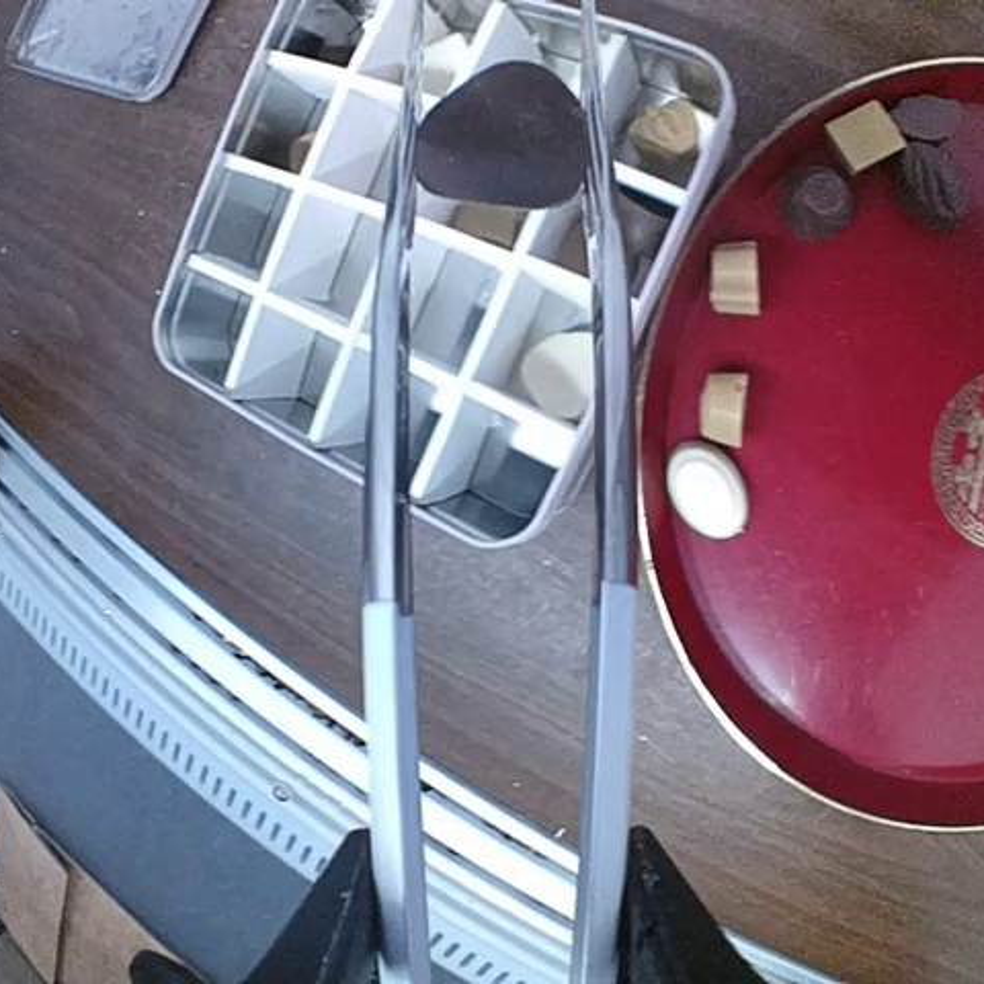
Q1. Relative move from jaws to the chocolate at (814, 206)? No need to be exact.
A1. 11 cm to the right, then 9 cm up, then 17 cm forward.

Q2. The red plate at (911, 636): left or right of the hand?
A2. Right.

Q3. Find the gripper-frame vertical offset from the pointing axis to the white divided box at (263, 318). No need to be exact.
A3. 4 cm up.

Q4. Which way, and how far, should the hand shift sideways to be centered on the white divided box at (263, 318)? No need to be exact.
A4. 9 cm to the left.

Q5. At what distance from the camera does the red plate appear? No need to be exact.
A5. Approximately 24 cm.

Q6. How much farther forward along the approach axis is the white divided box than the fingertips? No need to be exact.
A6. Approximately 20 cm.

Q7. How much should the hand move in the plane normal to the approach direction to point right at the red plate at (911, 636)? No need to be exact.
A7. 17 cm to the right, then 6 cm down.

